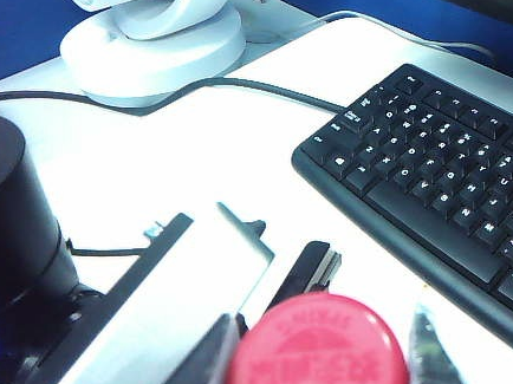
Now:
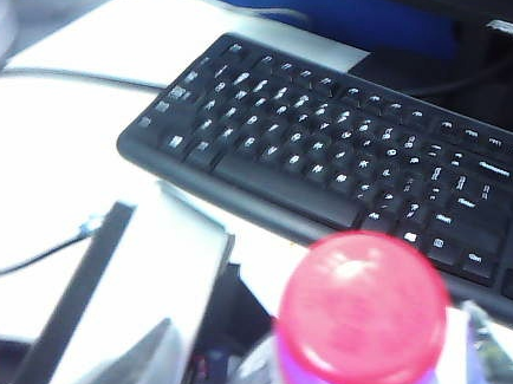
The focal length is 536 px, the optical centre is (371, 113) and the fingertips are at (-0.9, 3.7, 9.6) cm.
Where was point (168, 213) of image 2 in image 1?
[222, 232]
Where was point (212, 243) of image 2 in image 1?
[256, 264]
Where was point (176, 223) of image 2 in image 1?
[228, 242]
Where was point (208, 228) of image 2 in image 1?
[256, 251]
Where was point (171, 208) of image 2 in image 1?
[227, 228]
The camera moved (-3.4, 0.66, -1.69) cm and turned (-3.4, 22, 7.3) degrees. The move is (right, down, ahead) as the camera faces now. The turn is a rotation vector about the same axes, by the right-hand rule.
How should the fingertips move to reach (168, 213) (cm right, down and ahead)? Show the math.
In image 1: (222, 232)
Lens distortion: small
With the camera's turn undone = (222, 232) rotated by (3.4, -22, -7.3) degrees = (-16, 256)
Parallax in x = -16 - 168 = -184 px
Pixels from centre = -16 - 371 = -387 px
Depth = (focal length · move right - pixels from centre · move ahead) / parallax = (536 · (-3.4) - (-387) · (-1.69)) / (-184) = (-1822.4 - 654.03) / (-184) = -2476.43 / (-184) = 13.5 cm
Right of the camera = (x - centre x) · depth / focal length = (168 - 371) · 13.5 / 536 = -5.1 cm
Down from the camera = (y - centre y) · depth / focal length = (213 - 113) · 13.5 / 536 = 2.5 cm
From the fingertips = (right, down, depth) - fingertips = (-5.1, 2.5, 13.5) - (-0.9, 3.7, 9.6) = (-4.2, -1.2, 3.9) cm
Between the fingers? no
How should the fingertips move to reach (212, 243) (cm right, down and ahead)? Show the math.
In image 1: (256, 264)
Lens distortion: small
With the camera's turn undone = (256, 264) rotated by (3.4, -22, -7.3) degrees = (36, 282)
Parallax in x = 36 - 212 = -176 px
Pixels from centre = 36 - 371 = -335 px
Depth = (focal length · move right - pixels from centre · move ahead) / parallax = (536 · (-3.4) - (-335) · (-1.69)) / (-176) = (-1822.4 - 566.15) / (-176) = -2388.55 / (-176) = 13.6 cm
Right of the camera = (x - centre x) · depth / focal length = (212 - 371) · 13.6 / 536 = -4.0 cm
Down from the camera = (y - centre y) · depth / focal length = (243 - 113) · 13.6 / 536 = 3.3 cm
From the fingertips = (right, down, depth) - fingertips = (-4.0, 3.3, 13.6) - (-0.9, 3.7, 9.6) = (-3.1, -0.4, 4.0) cm
Between the fingers? no
